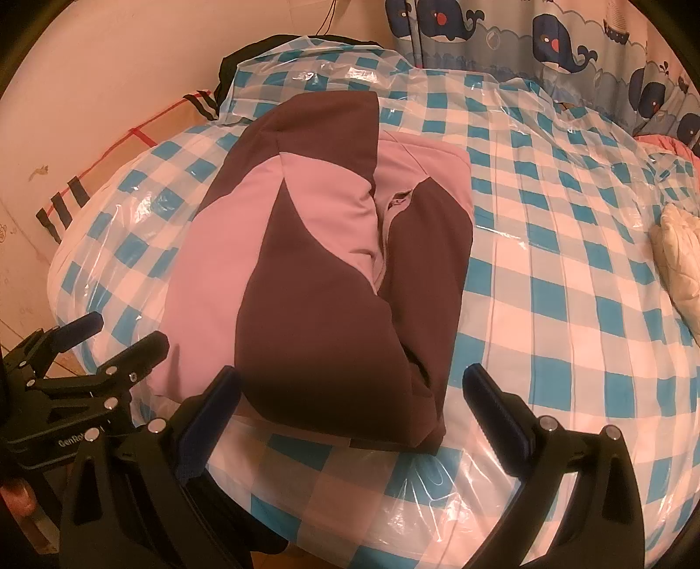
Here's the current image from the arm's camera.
Input: Range to the plastic-covered blue-and-white checked bedding located at (569, 284)?
Output: 0.272 meters
Input: What's the extra depth of pixel (436, 79) beyond pixel (352, 457)?
Output: 0.331 meters
Input: Estimate how far from the lens pixel (388, 487) is.
Output: 0.182 meters
Input: camera to pixel (439, 387) longer than camera to pixel (201, 145)? Return a boolean.
Output: false
Input: How far does the camera sit from pixel (258, 291)?
Output: 0.148 meters
Input: Estimate how far the plastic-covered blue-and-white checked bedding located at (569, 284) lies from pixel (201, 145) in the physical scene.
Output: 0.739 meters
